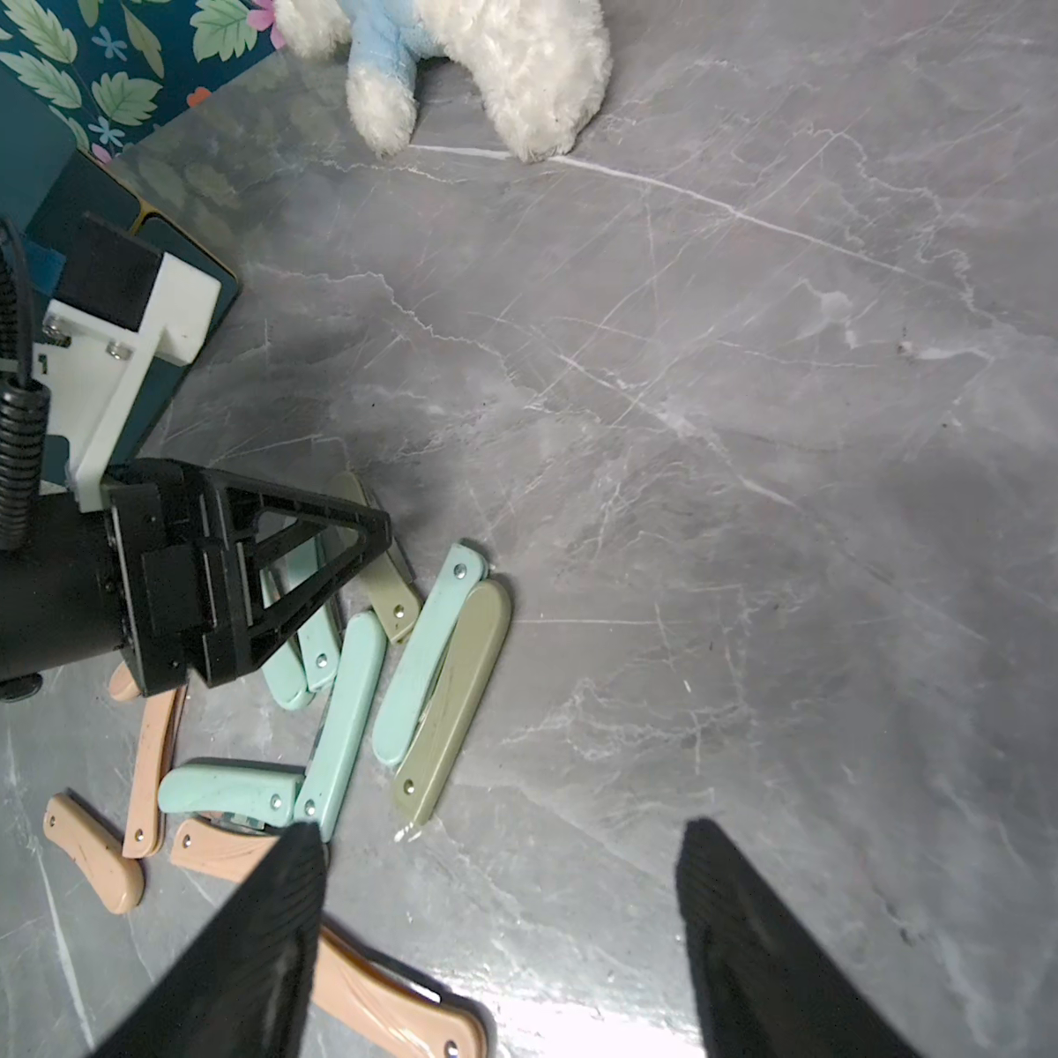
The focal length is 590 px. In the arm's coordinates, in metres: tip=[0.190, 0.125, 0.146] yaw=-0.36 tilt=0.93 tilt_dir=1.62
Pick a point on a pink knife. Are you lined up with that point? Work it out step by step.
Pink knife: at (398, 1008)
Going straight down, the gripper lands at: (677, 803)
Error right in the image ≈ -0.110 m
Error up in the image ≈ -0.070 m
Image right, in the arm's axes = (cos(yaw), sin(yaw)) = (cos(-0.36), sin(-0.36)) = (0.936, -0.352)
Image up, in the arm's axes = (-sin(yaw), cos(yaw)) = (0.352, 0.936)
Move = error right × image right + error up × image up = -0.110 × (0.936, -0.352) + (-0.070) × (0.352, 0.936) = (-0.128, -0.027) m
Goal = tip + move = (0.190, 0.125) + (-0.128, -0.027) = (0.062, 0.098) m
Distance to move = √((-0.128)² + (-0.027)²) = 0.131 m
Lined up (within 0.02 m)? 0.131 ≥ 0.02, so no
